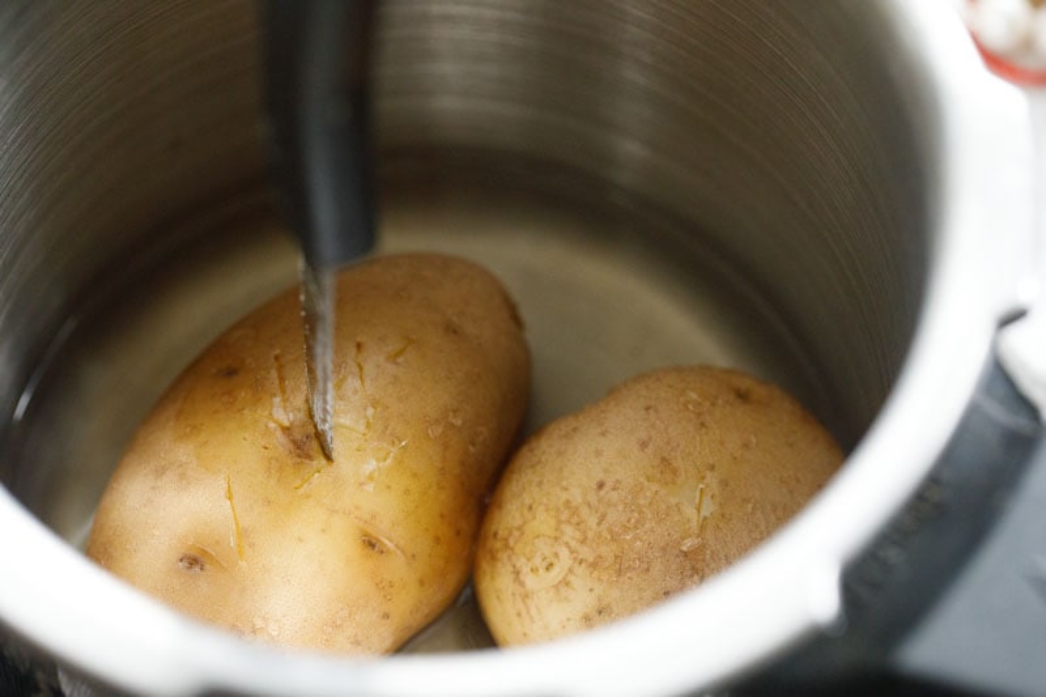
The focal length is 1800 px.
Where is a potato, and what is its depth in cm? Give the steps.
Location: (303, 510)
Edge pixels: (151, 593), (515, 318)
Size in the image = sqrt((515 - 151)**2 + (593 - 318)**2) = 456 px
True size ~ 10.1 cm
Distance = focal length * true size / size in the image = 1800 * 10.1 / 456 = 39.9 cm
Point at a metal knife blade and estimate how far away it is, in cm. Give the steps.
Location: (320, 348)
Edge pixels: (315, 267), (328, 458)
Size in the image = sqrt((328 - 315)**2 + (458 - 267)**2) = 191 px
True size ~ 4.2 cm
Distance = focal length * true size / size in the image = 1800 * 4.2 / 191 = 39.6 cm
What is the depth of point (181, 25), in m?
0.434
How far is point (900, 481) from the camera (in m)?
0.310
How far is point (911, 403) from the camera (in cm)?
31.7
